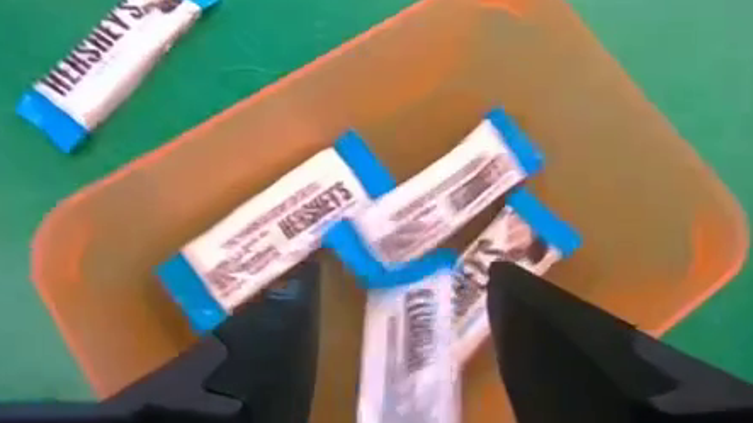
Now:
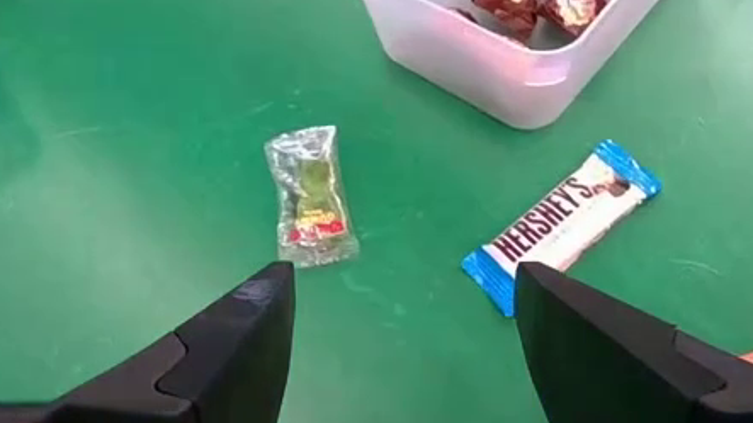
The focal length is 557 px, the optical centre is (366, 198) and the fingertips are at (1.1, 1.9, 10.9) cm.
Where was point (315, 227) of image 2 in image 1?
out of view
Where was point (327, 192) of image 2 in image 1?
out of view
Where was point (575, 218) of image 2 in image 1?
[125, 41]
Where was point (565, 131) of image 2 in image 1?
out of view
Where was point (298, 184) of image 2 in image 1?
out of view
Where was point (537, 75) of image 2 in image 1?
out of view
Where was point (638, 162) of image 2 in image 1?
out of view
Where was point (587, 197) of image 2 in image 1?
[137, 18]
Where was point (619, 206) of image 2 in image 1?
[171, 22]
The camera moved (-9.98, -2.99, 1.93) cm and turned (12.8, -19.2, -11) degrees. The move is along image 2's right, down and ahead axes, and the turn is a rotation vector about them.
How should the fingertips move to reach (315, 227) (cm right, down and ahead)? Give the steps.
Match in image 1: out of view, so can't triangulate
Depth by eye: about 26.4 cm
Right of the camera = (x - centre x) * depth / focal length = (315 - 366) * 26.4 / 557 = -2.4 cm
Down from the camera = (y - centre y) * depth / focal length = (227 - 198) * 26.4 / 557 = 1.4 cm
From the fingertips = (right, down, depth) - fingertips = (-2.4, 1.4, 26.4) - (1.1, 1.9, 10.9) = (-3.5, -0.5, 15.5) cm
Would the fingertips close on that exact spot? no
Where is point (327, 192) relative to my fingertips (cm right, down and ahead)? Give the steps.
Match in image 1: out of view, so can't triangulate
Depth by eye: about 27.3 cm
Right of the camera = (x - centre x) * depth / focal length = (327 - 366) * 27.3 / 557 = -1.9 cm
Down from the camera = (y - centre y) * depth / focal length = (192 - 198) * 27.3 / 557 = -0.3 cm
From the fingertips = (right, down, depth) - fingertips = (-1.9, -0.3, 27.3) - (1.1, 1.9, 10.9) = (-3.0, -2.2, 16.4) cm
Would the fingertips close on that exact spot? no
